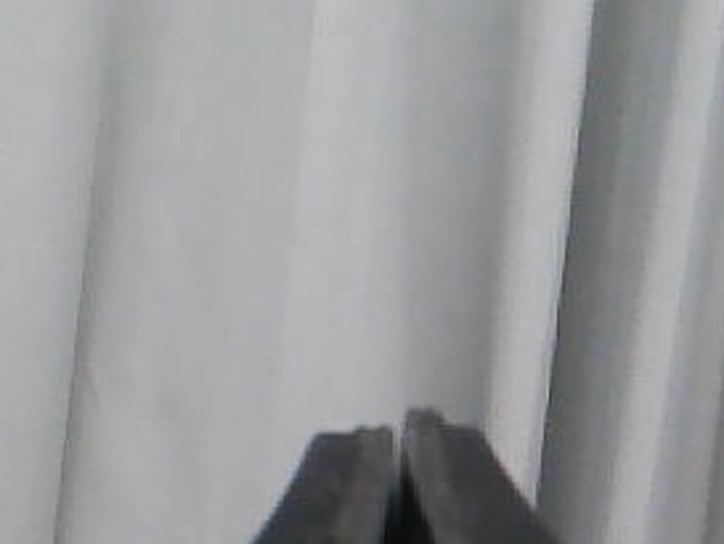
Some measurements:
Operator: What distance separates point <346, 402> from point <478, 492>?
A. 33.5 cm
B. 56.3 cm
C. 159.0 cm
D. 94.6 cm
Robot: B
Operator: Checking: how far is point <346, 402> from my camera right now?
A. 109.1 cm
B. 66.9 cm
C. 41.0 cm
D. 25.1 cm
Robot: B
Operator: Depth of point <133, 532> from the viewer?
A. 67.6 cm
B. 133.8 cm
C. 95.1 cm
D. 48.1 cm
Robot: A
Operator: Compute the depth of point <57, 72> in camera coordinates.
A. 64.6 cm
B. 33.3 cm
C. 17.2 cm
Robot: A
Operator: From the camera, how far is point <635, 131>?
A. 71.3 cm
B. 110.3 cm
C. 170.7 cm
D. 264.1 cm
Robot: A
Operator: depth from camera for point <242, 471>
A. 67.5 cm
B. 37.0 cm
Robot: A
